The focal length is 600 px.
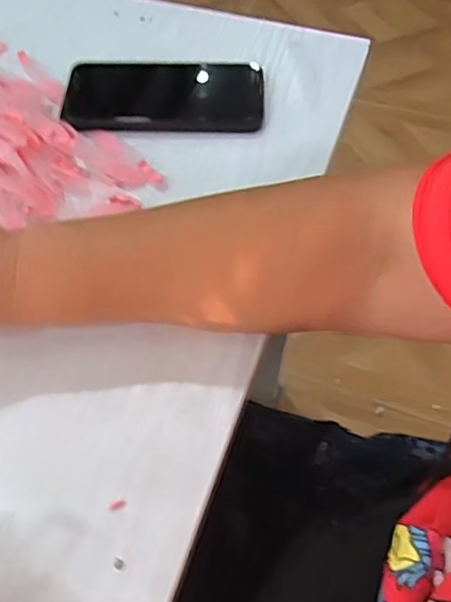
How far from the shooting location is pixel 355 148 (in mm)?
1409

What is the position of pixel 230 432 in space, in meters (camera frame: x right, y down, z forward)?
(0.002, 0.072, 0.339)

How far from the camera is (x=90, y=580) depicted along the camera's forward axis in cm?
29.9

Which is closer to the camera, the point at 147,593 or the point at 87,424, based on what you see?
the point at 147,593

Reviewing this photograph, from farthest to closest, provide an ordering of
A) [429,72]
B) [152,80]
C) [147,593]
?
[429,72] > [152,80] > [147,593]

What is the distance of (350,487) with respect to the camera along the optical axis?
1.508 feet

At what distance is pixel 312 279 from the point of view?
0.32 m

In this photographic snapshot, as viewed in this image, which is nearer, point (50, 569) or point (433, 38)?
point (50, 569)

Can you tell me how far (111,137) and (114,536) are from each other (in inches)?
11.12

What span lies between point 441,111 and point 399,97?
115 mm

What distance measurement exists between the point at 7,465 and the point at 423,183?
0.849 ft

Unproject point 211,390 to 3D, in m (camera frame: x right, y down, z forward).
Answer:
(-0.008, 0.051, 0.350)

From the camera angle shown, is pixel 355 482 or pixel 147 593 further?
pixel 355 482

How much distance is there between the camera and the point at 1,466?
32.7 cm

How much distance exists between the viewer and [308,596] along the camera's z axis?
0.39 meters

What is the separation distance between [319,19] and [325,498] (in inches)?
61.26

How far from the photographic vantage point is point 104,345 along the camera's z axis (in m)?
0.37

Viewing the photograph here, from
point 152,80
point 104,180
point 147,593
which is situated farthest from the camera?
point 152,80

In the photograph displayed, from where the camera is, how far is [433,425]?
1.07 metres

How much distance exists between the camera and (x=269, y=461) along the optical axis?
50.8 centimetres

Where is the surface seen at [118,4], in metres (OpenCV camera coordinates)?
(-0.102, -0.283, 0.550)

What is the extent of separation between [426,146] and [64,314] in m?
1.31

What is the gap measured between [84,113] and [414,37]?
4.404 feet
